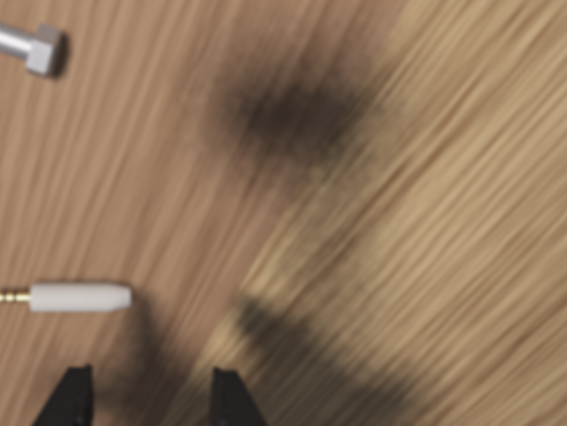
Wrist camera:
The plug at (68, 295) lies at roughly one hundred fifty millimetres from the camera.
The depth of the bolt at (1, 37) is one hundred four millimetres.
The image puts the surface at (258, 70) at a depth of one hundred thirty-eight millimetres.
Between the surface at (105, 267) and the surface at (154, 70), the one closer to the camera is the surface at (154, 70).
